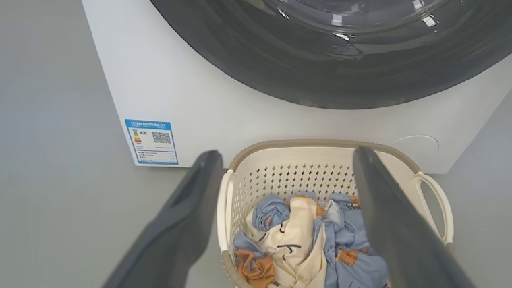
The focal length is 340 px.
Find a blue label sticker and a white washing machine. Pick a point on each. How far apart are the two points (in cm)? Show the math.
Blue label sticker: at (152, 138), depth ≈ 51.8 cm
White washing machine: at (326, 0), depth ≈ 41.7 cm
Offset across the image ≈ 31.9 cm
Depth offset = 51.8 - 41.7 = 10.1 cm
Straight-line distance = √(offset across the image² + depth offset²) = √(31.9² + 10.1²) = 33.5 cm
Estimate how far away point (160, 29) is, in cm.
38.9
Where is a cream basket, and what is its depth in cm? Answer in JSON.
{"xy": [280, 166], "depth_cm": 52.5}
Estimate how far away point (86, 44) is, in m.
0.787
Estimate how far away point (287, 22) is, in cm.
38.0
